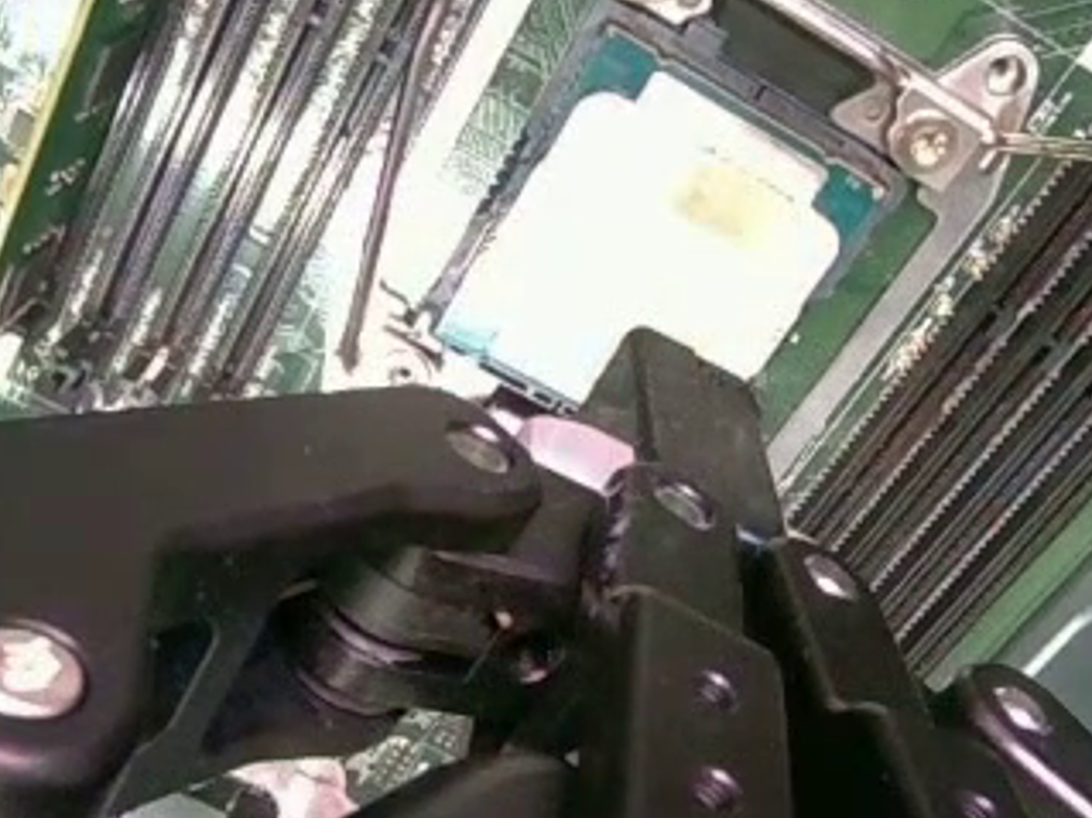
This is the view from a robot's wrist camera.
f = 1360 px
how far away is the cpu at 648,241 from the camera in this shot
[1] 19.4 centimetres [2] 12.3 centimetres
[1]
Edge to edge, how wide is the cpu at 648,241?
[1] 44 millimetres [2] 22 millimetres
[1]
